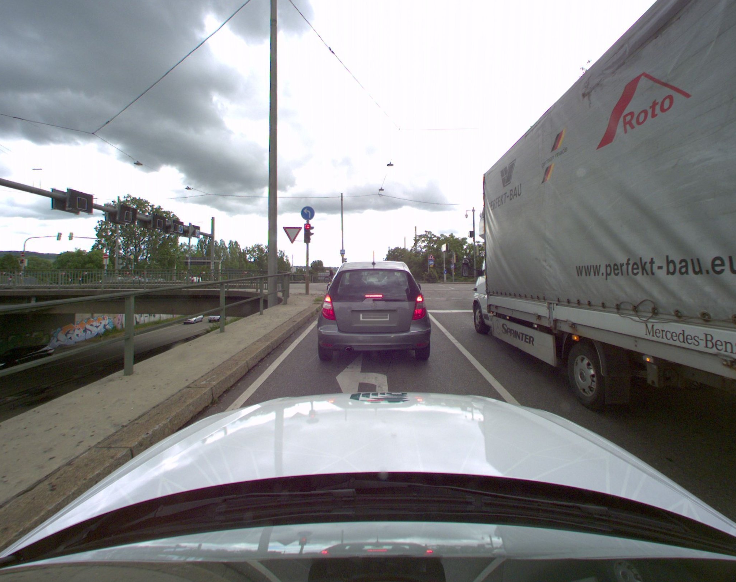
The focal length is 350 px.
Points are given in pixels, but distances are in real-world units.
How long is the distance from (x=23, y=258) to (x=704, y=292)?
62.6 m

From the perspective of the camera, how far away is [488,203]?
19.5ft

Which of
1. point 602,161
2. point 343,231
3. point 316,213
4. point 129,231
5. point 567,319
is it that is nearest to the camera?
point 602,161

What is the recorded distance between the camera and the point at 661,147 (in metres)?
2.28

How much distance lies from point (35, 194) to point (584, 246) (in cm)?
2706

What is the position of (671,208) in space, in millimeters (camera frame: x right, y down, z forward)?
(2013, -540, 2240)

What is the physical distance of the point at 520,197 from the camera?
180 inches

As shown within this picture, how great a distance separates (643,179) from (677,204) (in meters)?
0.39

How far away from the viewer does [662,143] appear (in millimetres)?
2277

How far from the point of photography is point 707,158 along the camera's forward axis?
1.94 metres

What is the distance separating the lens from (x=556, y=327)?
154 inches

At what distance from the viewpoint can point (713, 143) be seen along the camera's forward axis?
74.8 inches

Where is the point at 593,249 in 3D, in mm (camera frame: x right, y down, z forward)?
(2070, -384, 3139)

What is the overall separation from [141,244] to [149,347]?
157 feet

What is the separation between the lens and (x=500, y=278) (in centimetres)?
551

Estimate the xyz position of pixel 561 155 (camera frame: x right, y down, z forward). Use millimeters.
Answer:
(2068, -1427, 3575)

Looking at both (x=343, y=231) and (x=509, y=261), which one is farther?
(x=343, y=231)

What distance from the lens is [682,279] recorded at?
7.34 feet

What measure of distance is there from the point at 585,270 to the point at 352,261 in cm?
330

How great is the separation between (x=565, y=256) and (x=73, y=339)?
5134 centimetres

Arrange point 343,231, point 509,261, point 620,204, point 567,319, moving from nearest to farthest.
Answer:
point 620,204 → point 567,319 → point 509,261 → point 343,231

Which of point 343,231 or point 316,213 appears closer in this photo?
point 316,213
